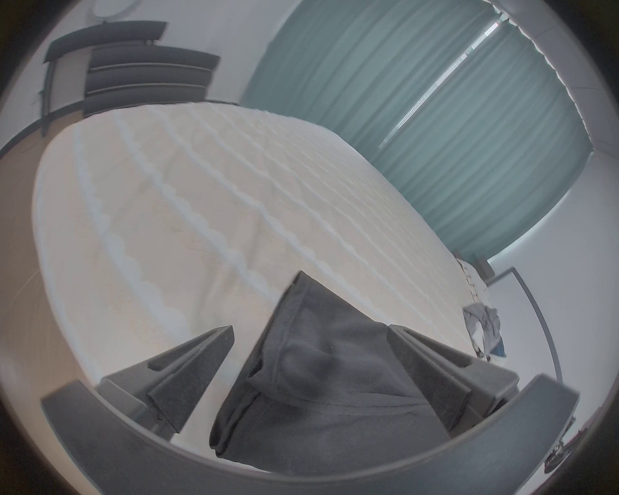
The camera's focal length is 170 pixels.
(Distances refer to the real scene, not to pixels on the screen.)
Q1. how far between point [454, 314] and point [222, 312]
Roughly is fine.
A1. Approximately 672mm.

Q2. Is the gap between the camera and point [391, 363] smaller than 100mm?
A2. no

Q3. Can you tell me whether point [454, 314] or point [361, 375] is closer to the camera?
A3. Point [361, 375] is in front.

Q4. What distance is point [433, 211] from the camera at? Roughly is fine.
A4. Point [433, 211] sits about 1350mm away.

Q5. Distance of point [237, 188] from the lens? Roughly is fine.
A5. Looks like 213mm.

Q6. Tell me: point [222, 312] or point [317, 257], which is nearer the camera?
A6. That would be point [222, 312].

